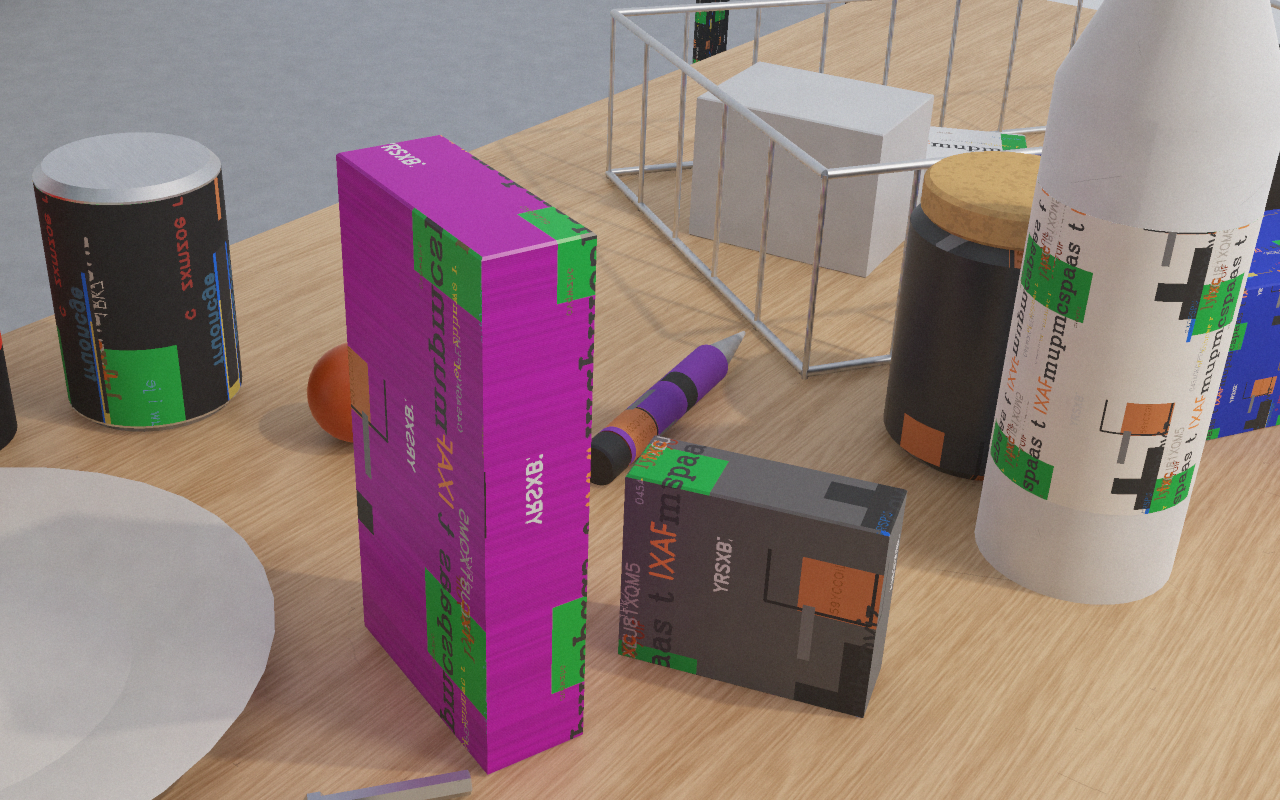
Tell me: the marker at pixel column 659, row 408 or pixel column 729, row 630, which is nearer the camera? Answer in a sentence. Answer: Of the marker at pixel column 659, row 408 and pixel column 729, row 630, the lower depth value goes to pixel column 729, row 630.
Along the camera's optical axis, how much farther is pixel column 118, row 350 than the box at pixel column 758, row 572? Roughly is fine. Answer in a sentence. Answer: The range offset of pixel column 118, row 350 beyond the box at pixel column 758, row 572 is 13 centimetres.
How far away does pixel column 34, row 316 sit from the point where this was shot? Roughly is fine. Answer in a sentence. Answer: The estimated depth of pixel column 34, row 316 from the camera is 278 centimetres.
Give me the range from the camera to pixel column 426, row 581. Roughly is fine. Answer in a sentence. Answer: The distance from the camera to pixel column 426, row 581 is 48 centimetres.
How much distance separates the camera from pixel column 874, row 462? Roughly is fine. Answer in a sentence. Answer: Seen from the camera, pixel column 874, row 462 lies at a depth of 65 centimetres.
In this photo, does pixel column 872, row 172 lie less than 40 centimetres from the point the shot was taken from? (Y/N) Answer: N
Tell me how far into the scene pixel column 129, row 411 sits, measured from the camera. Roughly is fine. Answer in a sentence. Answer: The depth of pixel column 129, row 411 is 64 centimetres.
